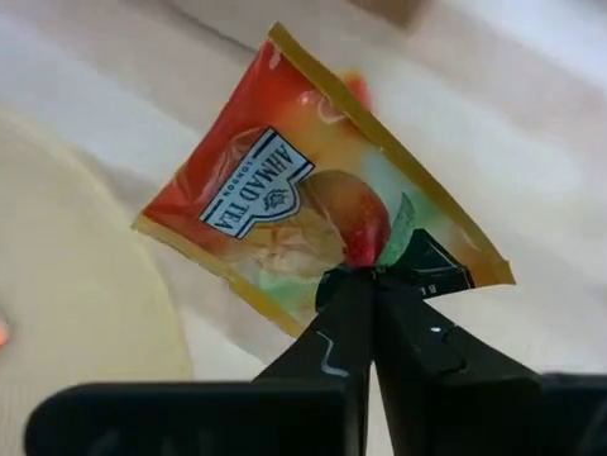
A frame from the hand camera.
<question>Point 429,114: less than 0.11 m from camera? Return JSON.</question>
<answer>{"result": false}</answer>
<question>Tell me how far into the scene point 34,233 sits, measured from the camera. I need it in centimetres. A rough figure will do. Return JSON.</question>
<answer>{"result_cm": 24}</answer>
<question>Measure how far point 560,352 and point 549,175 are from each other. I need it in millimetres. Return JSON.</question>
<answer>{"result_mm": 91}</answer>
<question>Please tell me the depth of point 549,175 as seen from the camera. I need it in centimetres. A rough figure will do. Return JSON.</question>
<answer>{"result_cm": 20}</answer>
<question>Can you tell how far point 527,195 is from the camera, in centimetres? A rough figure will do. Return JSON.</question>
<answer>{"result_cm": 20}</answer>
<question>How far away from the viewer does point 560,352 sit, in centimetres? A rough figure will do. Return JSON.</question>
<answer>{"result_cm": 20}</answer>
